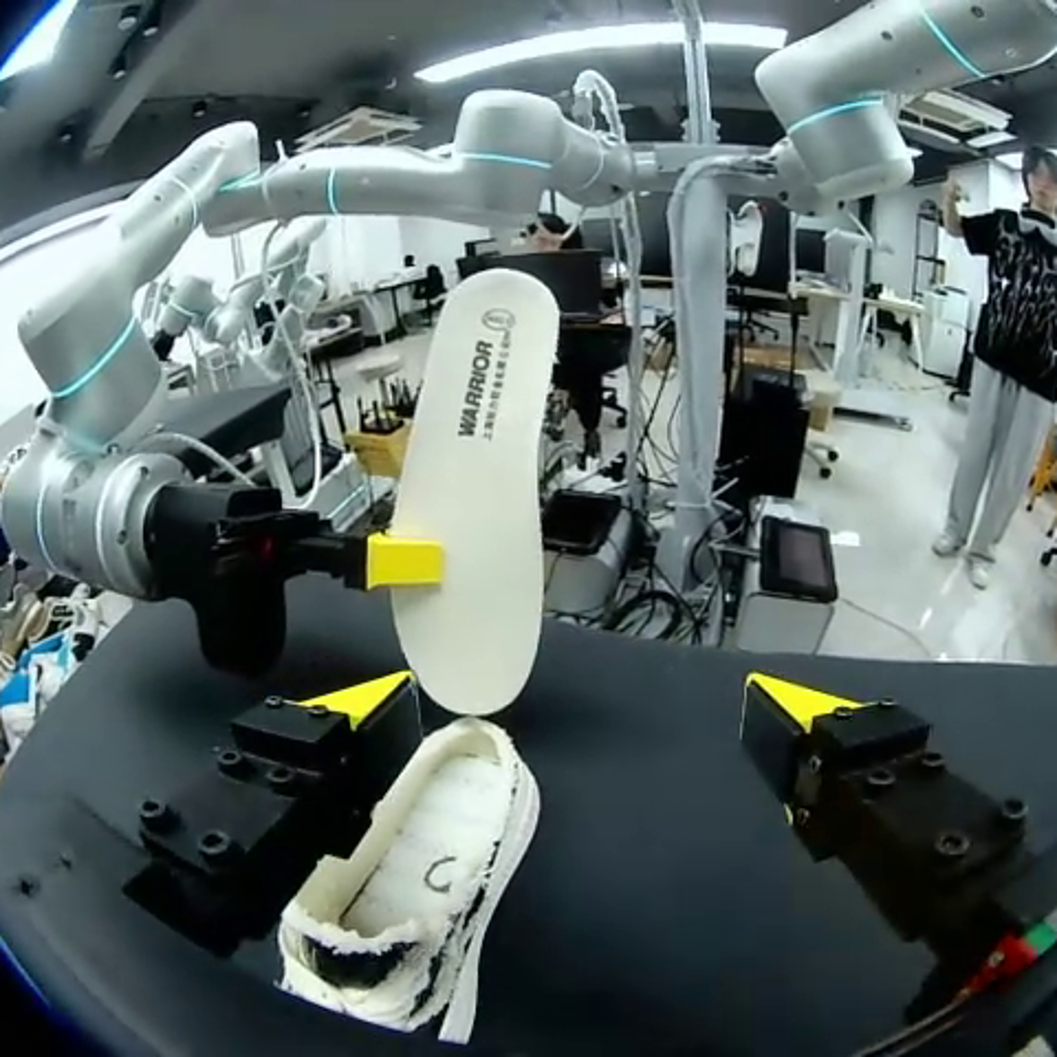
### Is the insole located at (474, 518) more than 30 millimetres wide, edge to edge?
Yes.

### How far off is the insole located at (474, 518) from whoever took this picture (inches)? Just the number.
9.2

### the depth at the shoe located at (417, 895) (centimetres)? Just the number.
18.5

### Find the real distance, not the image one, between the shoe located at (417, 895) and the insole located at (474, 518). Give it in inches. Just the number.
8.7

